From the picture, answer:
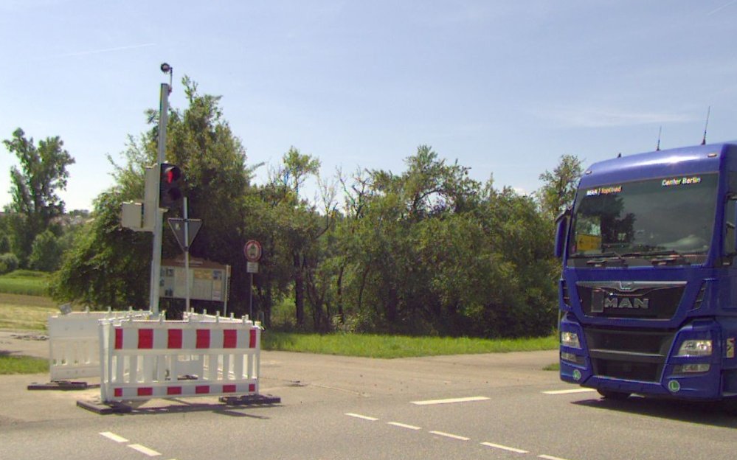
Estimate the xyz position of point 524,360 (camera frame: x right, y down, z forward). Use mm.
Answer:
(3664, 2988, 17322)

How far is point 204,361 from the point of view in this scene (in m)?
10.9

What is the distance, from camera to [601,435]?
8269 mm

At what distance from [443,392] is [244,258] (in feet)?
35.7

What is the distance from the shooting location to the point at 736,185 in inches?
406

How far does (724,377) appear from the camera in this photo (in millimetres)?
9956

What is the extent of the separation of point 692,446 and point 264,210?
16692 millimetres

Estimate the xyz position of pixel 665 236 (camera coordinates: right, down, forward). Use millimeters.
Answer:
(5074, 125, 12943)

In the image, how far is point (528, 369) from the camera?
50.6ft

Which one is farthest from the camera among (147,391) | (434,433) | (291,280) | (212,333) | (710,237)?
(291,280)

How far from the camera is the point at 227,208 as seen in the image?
21.4m

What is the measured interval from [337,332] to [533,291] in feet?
32.5

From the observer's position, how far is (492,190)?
3057 cm

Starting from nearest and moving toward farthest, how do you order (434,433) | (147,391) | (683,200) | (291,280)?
1. (434,433)
2. (147,391)
3. (683,200)
4. (291,280)

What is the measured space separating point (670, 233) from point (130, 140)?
582 inches

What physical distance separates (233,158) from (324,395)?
11.8 m

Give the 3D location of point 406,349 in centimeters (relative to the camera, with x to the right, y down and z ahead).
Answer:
(91, 289, 1805)

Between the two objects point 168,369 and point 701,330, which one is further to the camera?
point 168,369

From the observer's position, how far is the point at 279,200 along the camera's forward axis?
82.1 feet

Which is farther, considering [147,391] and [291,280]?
[291,280]

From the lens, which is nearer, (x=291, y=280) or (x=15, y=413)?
(x=15, y=413)

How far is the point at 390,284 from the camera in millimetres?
24823

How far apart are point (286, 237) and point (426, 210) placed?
718 centimetres
